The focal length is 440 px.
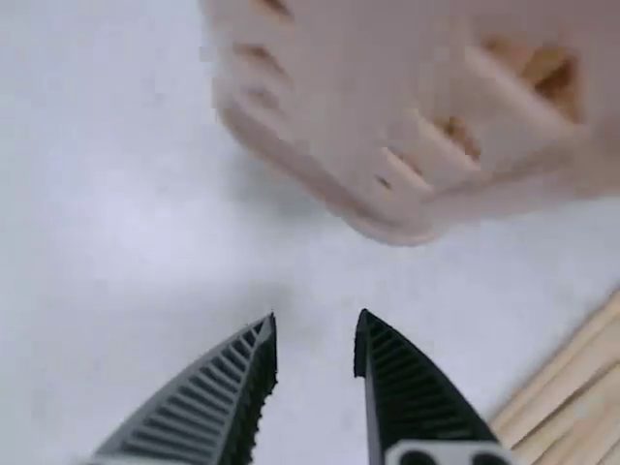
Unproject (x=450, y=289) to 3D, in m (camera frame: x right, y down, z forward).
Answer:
(0.052, 0.020, 0.162)

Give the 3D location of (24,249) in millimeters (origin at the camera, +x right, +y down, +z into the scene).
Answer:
(-111, 6, 171)

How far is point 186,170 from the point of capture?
16.0 cm

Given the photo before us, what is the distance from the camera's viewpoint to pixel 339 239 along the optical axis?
0.16 meters

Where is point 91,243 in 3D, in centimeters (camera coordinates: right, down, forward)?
(-8.4, 0.4, 16.8)

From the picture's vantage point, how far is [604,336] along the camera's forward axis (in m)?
0.16

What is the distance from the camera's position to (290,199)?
159mm

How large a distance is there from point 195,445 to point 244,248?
0.303 feet

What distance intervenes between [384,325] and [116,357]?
0.389ft

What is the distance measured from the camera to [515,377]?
168 mm

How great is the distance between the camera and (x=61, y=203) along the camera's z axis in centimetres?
16.6

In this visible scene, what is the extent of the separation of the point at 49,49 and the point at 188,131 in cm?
5.6

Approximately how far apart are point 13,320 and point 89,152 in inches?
3.05

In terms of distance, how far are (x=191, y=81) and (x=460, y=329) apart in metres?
0.13

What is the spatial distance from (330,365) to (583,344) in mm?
94

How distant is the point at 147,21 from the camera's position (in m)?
0.15

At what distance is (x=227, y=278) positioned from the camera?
0.17m

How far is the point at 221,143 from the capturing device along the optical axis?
0.514 feet
